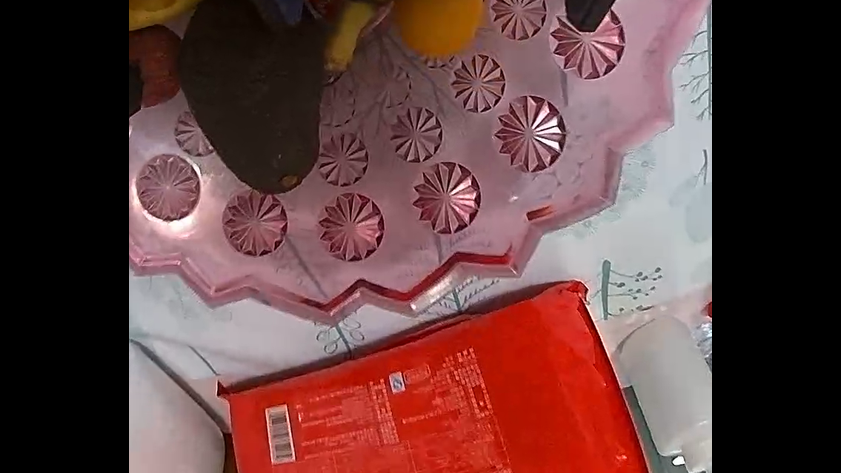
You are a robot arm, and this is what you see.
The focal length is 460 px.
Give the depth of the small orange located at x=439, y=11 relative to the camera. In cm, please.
14.2cm
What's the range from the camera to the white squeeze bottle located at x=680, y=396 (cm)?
28.2cm
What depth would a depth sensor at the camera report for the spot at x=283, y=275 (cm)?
19.1cm
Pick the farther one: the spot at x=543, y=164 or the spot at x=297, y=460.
The spot at x=297, y=460
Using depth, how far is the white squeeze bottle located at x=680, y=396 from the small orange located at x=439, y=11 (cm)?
30.5cm
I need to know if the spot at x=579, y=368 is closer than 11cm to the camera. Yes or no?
No
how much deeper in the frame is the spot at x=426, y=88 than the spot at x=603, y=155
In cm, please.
2.9cm
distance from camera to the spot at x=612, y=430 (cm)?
21.9cm
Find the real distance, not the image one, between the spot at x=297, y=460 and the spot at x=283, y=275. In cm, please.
16.5cm
